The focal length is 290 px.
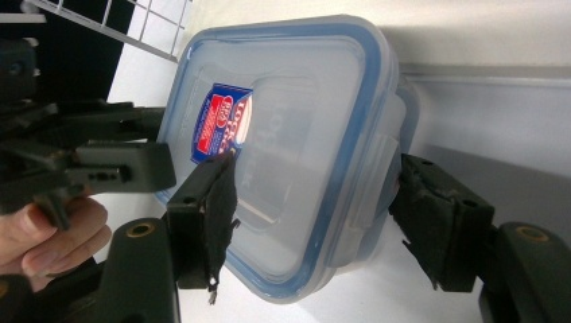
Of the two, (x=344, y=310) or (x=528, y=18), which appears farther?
(x=344, y=310)

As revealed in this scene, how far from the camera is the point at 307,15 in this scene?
15.2 centimetres

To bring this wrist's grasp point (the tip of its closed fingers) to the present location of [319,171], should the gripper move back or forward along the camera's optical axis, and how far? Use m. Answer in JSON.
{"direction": "back", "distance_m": 0.035}

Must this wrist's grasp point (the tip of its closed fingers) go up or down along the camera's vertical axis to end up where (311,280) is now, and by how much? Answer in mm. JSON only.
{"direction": "down", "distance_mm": 23}

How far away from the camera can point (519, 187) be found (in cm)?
9.2

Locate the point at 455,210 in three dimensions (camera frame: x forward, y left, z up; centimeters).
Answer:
(6.5, -3.8, -1.1)

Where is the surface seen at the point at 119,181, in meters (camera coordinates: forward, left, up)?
(0.125, 0.071, -0.008)

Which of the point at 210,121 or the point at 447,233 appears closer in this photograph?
the point at 447,233

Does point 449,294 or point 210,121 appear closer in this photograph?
point 449,294

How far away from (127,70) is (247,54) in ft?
1.104

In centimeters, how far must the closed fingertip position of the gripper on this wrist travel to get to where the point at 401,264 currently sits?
4.8

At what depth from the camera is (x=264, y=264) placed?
10.1cm

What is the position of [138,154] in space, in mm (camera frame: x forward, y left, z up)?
(121, 61, 3)

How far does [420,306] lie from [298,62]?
96 mm

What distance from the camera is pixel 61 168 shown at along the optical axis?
12.5 cm

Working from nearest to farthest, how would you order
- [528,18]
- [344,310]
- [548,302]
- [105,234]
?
1. [548,302]
2. [528,18]
3. [344,310]
4. [105,234]

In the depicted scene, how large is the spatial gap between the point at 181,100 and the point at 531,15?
0.144m

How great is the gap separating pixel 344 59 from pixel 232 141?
6.0cm

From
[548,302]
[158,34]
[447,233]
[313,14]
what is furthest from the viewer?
[158,34]

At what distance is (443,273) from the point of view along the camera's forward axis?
6.9 cm

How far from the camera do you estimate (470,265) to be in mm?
67

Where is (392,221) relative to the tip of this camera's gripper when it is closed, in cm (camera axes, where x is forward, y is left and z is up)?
(0.6, -3.5, -1.6)

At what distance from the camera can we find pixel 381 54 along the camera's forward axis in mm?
73

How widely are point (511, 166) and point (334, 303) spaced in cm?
8.7

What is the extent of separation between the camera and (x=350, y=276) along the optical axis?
0.126 m

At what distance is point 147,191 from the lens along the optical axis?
0.417ft
